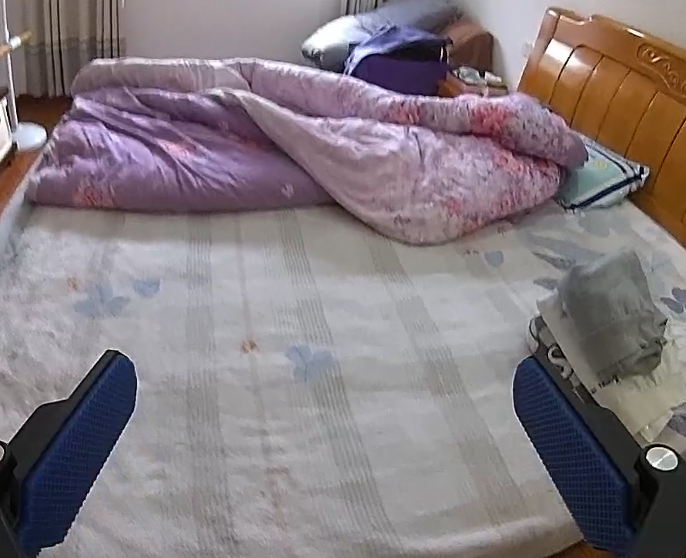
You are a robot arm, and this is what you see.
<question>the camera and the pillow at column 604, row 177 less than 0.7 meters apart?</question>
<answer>No.</answer>
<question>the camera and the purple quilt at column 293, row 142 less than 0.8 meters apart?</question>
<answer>No.</answer>
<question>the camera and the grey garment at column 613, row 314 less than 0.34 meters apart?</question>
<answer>No.</answer>
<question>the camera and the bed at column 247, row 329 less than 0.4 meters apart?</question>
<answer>No.</answer>
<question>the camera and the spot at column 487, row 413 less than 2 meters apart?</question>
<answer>Yes.</answer>
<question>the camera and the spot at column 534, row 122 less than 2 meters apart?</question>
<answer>Yes.</answer>
